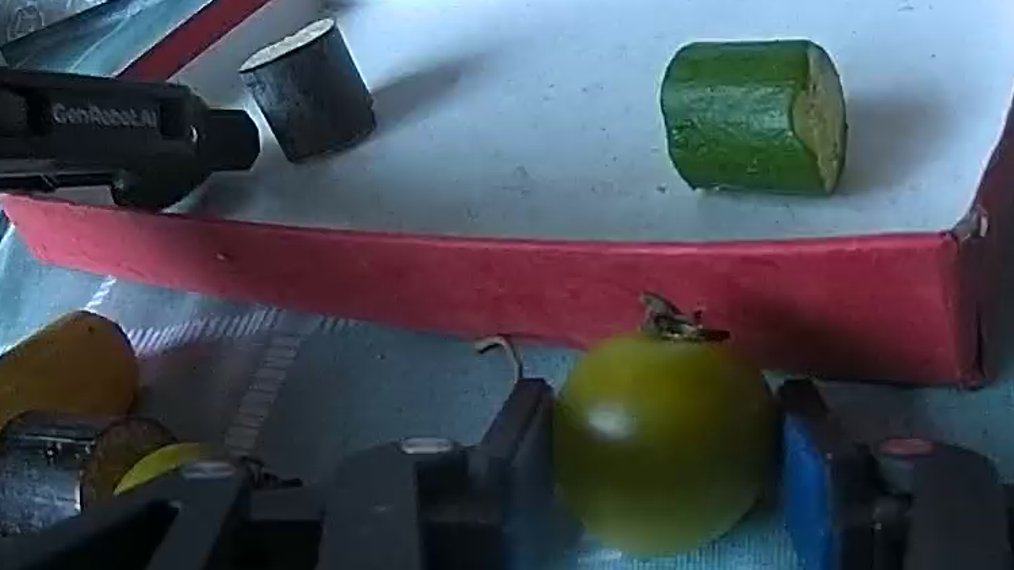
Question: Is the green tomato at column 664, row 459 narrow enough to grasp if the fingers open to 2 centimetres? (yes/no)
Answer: no

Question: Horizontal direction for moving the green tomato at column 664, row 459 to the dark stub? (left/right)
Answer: left

